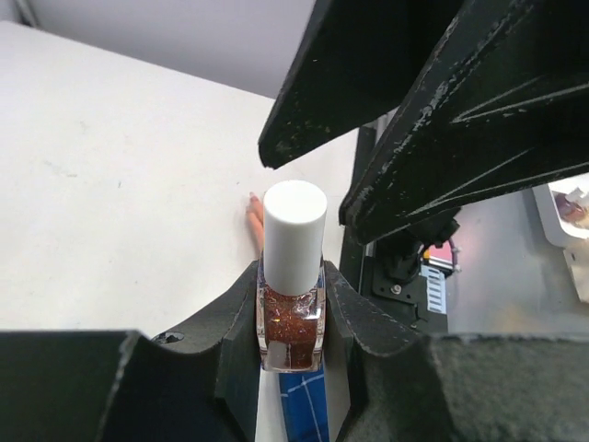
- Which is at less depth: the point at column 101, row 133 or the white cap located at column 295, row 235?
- The white cap located at column 295, row 235 is in front.
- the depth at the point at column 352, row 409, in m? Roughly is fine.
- 0.06m.
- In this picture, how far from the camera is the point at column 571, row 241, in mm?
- I'd say 615mm.
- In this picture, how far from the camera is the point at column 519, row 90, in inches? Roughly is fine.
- It's about 3in away.
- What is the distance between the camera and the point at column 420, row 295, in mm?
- That's 528mm.
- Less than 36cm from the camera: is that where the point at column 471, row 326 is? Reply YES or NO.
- NO
